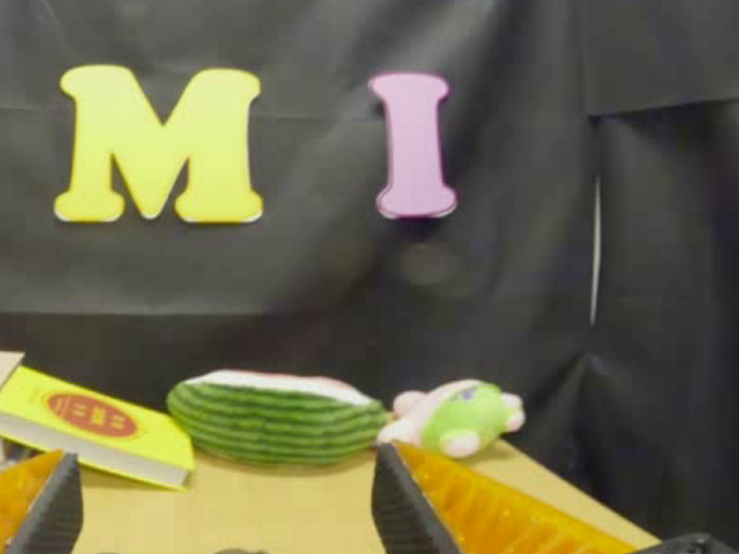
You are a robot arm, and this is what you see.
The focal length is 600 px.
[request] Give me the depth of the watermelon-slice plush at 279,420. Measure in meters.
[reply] approximately 0.752 m
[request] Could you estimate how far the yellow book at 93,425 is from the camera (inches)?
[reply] approximately 26.5 in
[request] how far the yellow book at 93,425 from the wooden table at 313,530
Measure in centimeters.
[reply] approximately 30.8 cm
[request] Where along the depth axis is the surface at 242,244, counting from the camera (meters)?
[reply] approximately 1.030 m
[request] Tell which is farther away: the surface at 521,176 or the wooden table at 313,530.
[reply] the surface at 521,176
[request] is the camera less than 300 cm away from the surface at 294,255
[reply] yep
